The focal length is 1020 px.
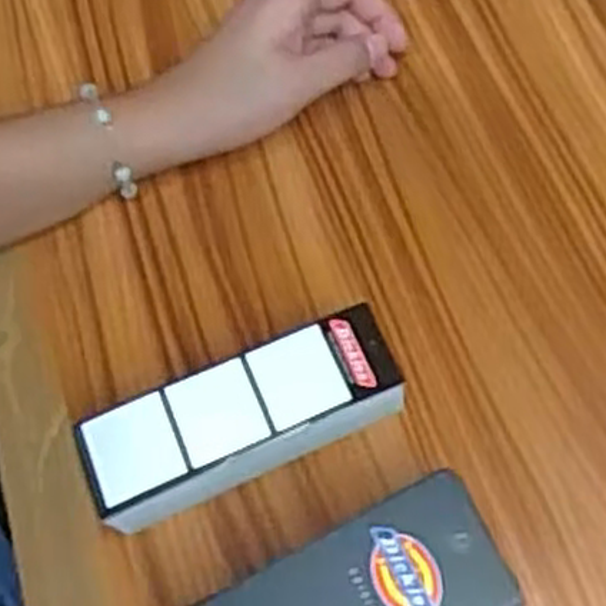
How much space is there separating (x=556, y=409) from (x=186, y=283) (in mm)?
176

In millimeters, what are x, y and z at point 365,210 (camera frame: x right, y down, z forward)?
(29, -44, 480)

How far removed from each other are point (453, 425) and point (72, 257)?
0.191 m

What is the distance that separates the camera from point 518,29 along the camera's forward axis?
20.64 inches

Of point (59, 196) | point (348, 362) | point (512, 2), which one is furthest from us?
point (512, 2)

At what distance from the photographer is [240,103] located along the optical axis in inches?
17.71

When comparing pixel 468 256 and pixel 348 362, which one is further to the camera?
pixel 468 256

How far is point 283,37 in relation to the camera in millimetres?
450

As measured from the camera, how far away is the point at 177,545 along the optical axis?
0.428 meters

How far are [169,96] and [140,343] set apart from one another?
0.366ft

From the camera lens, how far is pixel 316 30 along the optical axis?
1.622 feet

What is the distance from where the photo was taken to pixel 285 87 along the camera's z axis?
1.477ft

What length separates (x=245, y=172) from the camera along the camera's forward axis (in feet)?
1.594

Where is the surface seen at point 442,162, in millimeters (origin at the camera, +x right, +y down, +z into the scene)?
(68, -69, 491)

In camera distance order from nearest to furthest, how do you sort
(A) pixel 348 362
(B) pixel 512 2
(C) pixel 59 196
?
1. (A) pixel 348 362
2. (C) pixel 59 196
3. (B) pixel 512 2

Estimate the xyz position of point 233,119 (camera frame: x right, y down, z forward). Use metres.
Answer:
(-0.031, -0.082, 0.453)

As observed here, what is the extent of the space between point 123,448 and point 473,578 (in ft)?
0.462

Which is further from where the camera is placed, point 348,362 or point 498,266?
point 498,266

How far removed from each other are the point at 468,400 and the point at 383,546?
0.357 feet

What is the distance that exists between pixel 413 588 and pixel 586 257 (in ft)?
0.635

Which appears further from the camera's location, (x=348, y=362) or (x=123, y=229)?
(x=123, y=229)

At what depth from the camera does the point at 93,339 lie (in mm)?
469

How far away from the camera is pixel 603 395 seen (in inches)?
17.38
